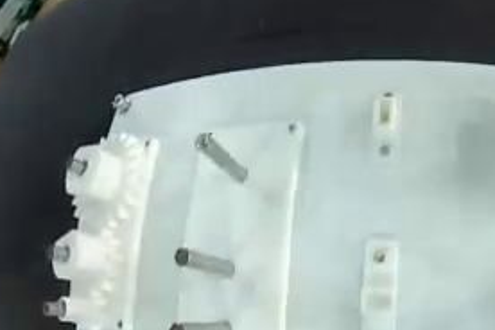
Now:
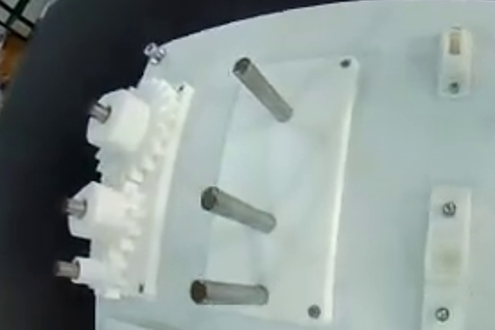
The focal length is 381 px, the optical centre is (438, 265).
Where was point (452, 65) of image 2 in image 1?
[383, 132]
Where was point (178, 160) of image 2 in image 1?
[148, 210]
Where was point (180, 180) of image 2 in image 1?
[151, 228]
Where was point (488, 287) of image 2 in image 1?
[416, 322]
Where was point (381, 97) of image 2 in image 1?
[324, 158]
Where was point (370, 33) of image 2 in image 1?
[315, 96]
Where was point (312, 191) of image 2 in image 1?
[267, 242]
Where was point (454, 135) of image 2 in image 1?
[386, 192]
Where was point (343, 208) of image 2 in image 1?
[293, 257]
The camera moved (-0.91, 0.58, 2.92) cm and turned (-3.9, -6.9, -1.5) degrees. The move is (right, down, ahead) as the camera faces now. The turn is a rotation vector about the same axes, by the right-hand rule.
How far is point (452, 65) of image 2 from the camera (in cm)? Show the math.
Same point in image 1: (383, 132)
Lens distortion: too large to triangulate
Depth ~ 14.5 cm
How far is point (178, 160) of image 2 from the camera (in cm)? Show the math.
Same point in image 1: (148, 210)
Lens distortion: too large to triangulate
Depth ~ 15.9 cm
